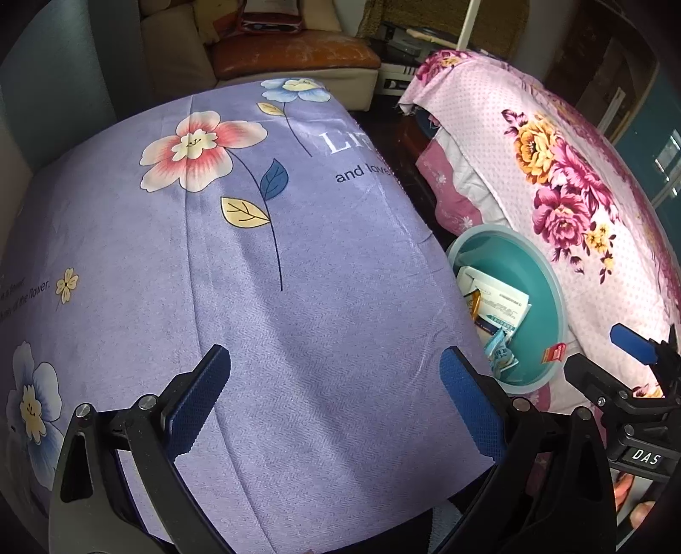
| distance camera to the woven lilac flowered cloth @ x=256, y=277 (cm) | 19.1 |
| closer one (the spot at pixel x=485, y=298, the spot at pixel x=121, y=367) | spot at pixel x=121, y=367 |
| depth of the spot at pixel x=392, y=180 (cm) | 25.9 |
